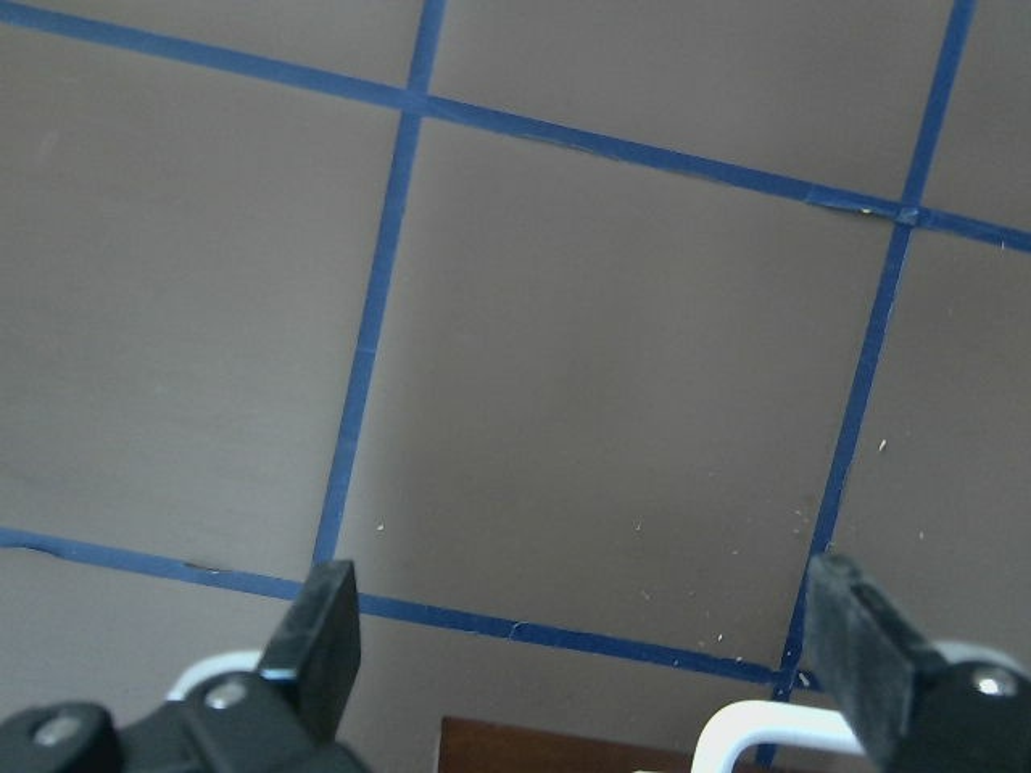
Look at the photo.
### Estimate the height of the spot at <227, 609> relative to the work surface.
0 millimeters

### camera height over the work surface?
356 millimeters

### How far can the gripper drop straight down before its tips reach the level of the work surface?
202 millimeters

